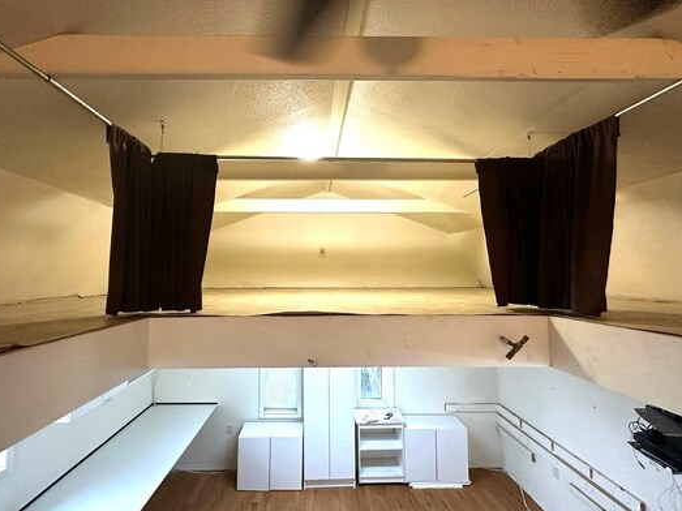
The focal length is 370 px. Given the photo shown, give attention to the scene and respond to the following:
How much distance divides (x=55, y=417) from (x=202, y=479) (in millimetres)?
4639

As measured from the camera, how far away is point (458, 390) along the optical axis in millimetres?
5793

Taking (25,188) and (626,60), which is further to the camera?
(25,188)

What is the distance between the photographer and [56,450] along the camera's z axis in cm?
321

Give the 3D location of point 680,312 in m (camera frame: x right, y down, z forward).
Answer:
(2.12, 0.35, 2.47)

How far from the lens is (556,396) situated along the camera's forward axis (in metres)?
4.48

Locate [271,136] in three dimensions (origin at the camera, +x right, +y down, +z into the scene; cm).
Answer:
(-58, -100, 302)

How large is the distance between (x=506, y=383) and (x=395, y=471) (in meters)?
2.05

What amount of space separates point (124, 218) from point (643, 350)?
267 centimetres

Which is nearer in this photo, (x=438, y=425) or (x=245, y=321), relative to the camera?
(x=245, y=321)

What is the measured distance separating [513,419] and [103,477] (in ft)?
16.7

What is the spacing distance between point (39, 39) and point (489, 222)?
2.71 metres

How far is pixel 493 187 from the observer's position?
2.66 m

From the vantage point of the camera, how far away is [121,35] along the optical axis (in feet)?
5.03

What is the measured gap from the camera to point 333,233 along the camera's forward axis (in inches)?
222

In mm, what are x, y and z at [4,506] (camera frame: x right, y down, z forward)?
(-2506, 1864, 2602)

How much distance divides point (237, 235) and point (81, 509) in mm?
3616

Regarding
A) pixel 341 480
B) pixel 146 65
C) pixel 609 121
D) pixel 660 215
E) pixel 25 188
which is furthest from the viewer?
pixel 341 480

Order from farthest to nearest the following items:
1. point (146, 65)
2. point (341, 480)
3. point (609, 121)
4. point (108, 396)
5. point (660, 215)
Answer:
1. point (341, 480)
2. point (108, 396)
3. point (660, 215)
4. point (609, 121)
5. point (146, 65)

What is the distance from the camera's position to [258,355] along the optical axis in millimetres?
2248

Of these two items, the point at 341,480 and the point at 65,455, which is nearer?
the point at 65,455

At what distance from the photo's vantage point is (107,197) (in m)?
3.47

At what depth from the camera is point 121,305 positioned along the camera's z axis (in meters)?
2.07
